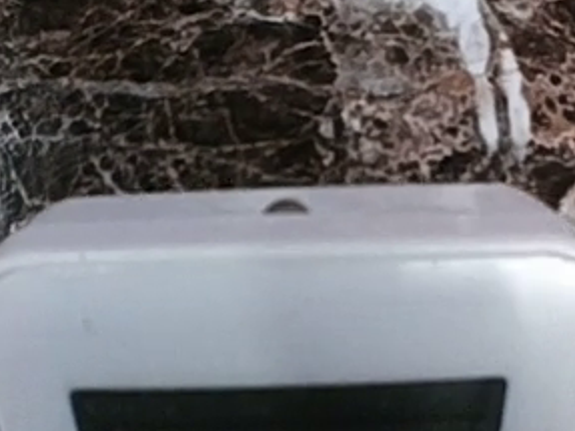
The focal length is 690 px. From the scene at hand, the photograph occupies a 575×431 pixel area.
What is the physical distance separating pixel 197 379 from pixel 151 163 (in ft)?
0.16

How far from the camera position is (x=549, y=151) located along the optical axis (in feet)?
0.35

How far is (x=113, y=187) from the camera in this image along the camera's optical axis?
0.322 feet

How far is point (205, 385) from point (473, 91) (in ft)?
0.23

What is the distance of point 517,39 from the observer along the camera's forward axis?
104 mm

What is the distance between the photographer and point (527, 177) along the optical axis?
0.11 meters

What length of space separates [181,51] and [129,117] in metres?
0.01

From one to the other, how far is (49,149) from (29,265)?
1.92 inches

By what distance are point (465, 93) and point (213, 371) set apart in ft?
0.22

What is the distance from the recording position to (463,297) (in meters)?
0.05

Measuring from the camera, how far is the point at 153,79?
9.8 cm

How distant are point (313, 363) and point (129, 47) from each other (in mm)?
61

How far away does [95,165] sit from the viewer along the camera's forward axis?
3.84 inches

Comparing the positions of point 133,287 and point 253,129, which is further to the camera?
point 253,129

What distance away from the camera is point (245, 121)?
0.327 feet

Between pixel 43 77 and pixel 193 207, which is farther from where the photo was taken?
pixel 43 77

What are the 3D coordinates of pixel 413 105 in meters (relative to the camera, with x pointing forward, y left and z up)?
(0.103, -0.019, 0.017)

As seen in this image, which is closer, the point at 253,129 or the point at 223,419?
the point at 223,419

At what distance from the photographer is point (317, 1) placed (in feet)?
0.33

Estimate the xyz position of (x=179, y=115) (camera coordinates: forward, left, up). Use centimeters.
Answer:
(9.8, 1.6, 1.5)

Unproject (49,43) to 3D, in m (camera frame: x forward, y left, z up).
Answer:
(0.095, 0.035, 0.026)
